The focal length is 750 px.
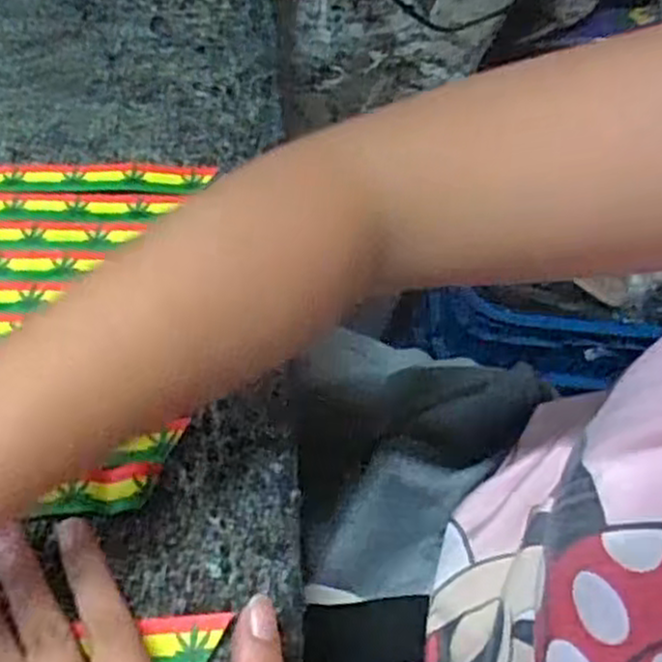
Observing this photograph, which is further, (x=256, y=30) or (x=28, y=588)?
(x=256, y=30)

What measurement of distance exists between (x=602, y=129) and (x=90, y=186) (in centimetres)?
26.3

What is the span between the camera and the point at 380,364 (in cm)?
56.9

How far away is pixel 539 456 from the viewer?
1.354 feet

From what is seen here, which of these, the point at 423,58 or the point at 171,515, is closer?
the point at 171,515

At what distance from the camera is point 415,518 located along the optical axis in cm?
46.0

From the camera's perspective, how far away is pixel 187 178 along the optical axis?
41.3 centimetres

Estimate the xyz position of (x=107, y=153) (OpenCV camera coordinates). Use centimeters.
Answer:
(-13.0, -10.3, 41.9)

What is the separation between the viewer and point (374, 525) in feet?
1.510

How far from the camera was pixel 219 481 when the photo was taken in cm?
32.4

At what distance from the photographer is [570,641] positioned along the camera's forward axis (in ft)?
0.915

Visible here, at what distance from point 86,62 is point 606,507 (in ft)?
1.276

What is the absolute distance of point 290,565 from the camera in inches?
12.27

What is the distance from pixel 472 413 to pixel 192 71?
27.9 cm

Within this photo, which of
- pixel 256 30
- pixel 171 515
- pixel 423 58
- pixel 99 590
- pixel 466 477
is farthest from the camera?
pixel 423 58

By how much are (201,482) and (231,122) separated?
22.8 cm

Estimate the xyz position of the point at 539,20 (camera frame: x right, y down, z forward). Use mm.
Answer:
(228, -344, 850)

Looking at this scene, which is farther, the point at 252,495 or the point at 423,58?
the point at 423,58

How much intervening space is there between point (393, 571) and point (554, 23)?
2.157ft

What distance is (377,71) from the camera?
742 mm

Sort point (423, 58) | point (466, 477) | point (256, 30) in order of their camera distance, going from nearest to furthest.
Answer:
point (466, 477), point (256, 30), point (423, 58)

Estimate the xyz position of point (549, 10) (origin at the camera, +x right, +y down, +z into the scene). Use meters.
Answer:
(0.235, -0.351, 0.839)

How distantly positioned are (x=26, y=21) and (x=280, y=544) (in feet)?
1.245
